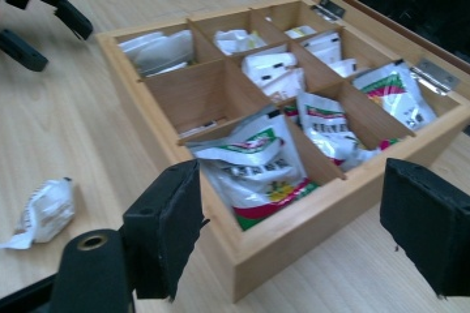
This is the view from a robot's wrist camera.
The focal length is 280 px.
**Question:** What gripper opening do I need for the metal hinge at 431,76 in centimetres?
**Answer:** 2.0

**Question:** Between the box and the white packet at 48,211, which is at greater depth?
**Answer:** box

**Question:** Estimate the actual length of the metal hinge at 431,76. [centimetres]
**Answer:** 3.7

